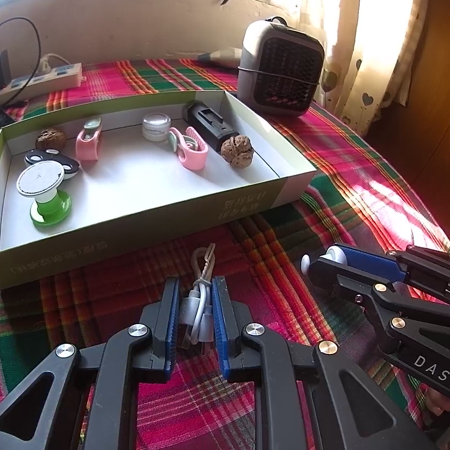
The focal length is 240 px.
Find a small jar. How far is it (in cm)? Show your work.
Position in the image: (157, 123)
Opposite edges: (142, 127), (170, 127)
Apparent size = 170 - 142 = 28 px
Real size: about 2.5 cm
Depth = focal length * real size / apparent size = 240 * 2.5 / 28 = 21.4 cm
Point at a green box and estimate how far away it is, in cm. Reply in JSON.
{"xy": [135, 198], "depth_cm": 16.7}
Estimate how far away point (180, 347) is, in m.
0.11
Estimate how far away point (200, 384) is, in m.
0.10
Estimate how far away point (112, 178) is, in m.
0.18
